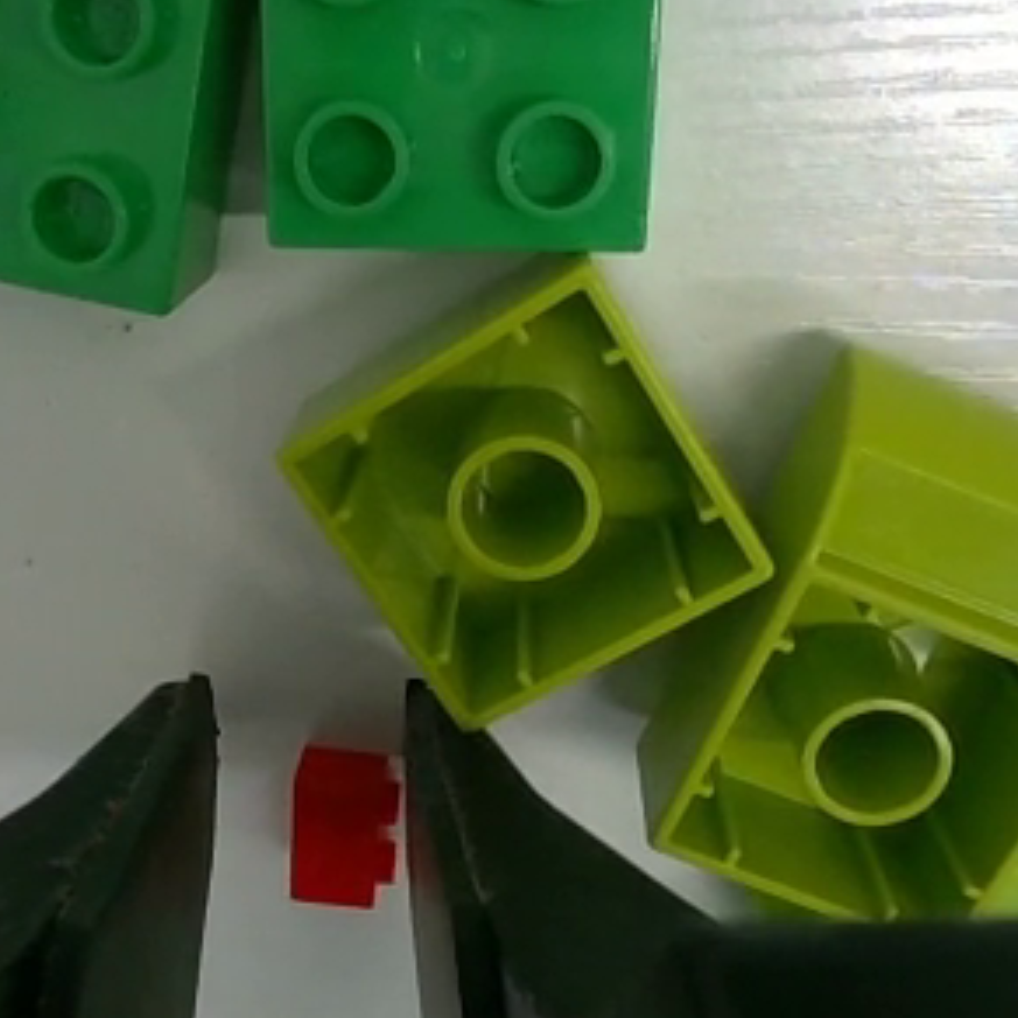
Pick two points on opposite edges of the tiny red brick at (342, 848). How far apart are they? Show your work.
Real size ~ 1.7 cm
Endpoints: (339, 903), (349, 750)
Size in pixels = sqrt((349 - 339)**2 + (903 - 750)**2) = 153 px
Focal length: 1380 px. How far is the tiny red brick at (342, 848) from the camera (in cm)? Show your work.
Distance = focal length * real size / size in pixels = 1380 * 1.7 / 153 = 15.3 cm
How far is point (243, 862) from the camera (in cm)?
16.1
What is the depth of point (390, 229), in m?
0.112
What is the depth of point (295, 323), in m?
0.136
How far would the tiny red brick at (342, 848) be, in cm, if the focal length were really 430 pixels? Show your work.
Distance = focal length * real size / size in pixels = 430 * 1.7 / 153 = 4.8 cm
